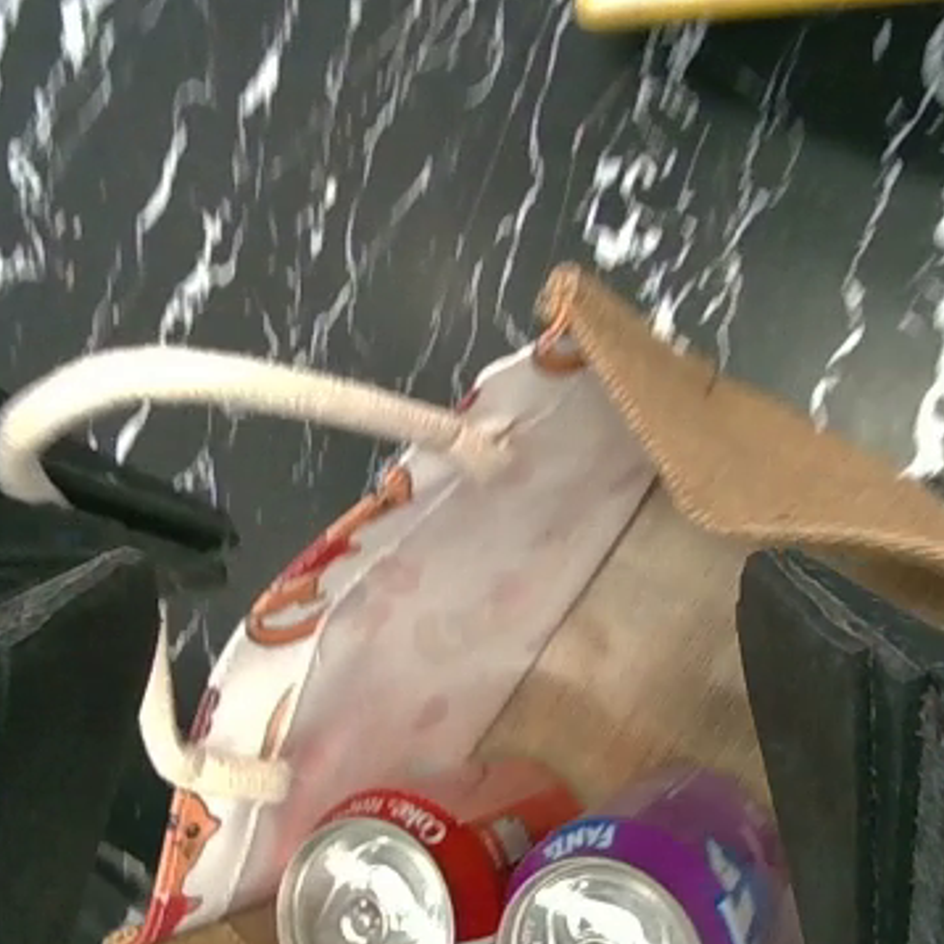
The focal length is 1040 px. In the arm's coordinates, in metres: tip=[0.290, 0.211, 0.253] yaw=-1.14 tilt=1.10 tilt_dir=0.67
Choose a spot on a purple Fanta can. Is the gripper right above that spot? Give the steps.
Purple Fanta can: at (642, 916)
Spot straight below the gripper: (746, 601)
Error right in the image ≈ -0.008 m
Error up in the image ≈ -0.078 m
Image right, in the arm's axes = (cos(yaw), sin(yaw)) = (cos(-1.14), sin(-1.14)) = (0.418, -0.909)
Image up, in the arm's axes = (-sin(yaw), cos(yaw)) = (0.909, 0.418)
Move = error right * image right + error up * image up = -0.008 * (0.418, -0.909) + (-0.078) * (0.909, 0.418) = (-0.074, -0.025) m
New position = tip + move = (0.290, 0.211) + (-0.074, -0.025) = (0.216, 0.186) m
Distance to move = sqrt((-0.074)^2 + (-0.025)^2) = 0.078 m
Lined up (within 0.02 m)? 0.078 >= 0.02, so no
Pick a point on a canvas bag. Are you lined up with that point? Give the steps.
Canvas bag: at (531, 586)
Spot straight below the gripper: (746, 601)
Error right in the image ≈ -0.065 m
Error up in the image ≈ 0.005 m
Image right, in the arm's axes = (cos(yaw), sin(yaw)) = (cos(-1.14), sin(-1.14)) = (0.418, -0.909)
Image up, in the arm's axes = (-sin(yaw), cos(yaw)) = (0.909, 0.418)
Move = error right * image right + error up * image up = -0.065 * (0.418, -0.909) + 0.005 * (0.909, 0.418) = (-0.023, 0.061) m
New position = tip + move = (0.290, 0.211) + (-0.023, 0.061) = (0.267, 0.272) m
Distance to move = sqrt((-0.023)^2 + 0.061^2) = 0.065 m
Lined up (within 0.02 m)? 0.065 >= 0.02, so no
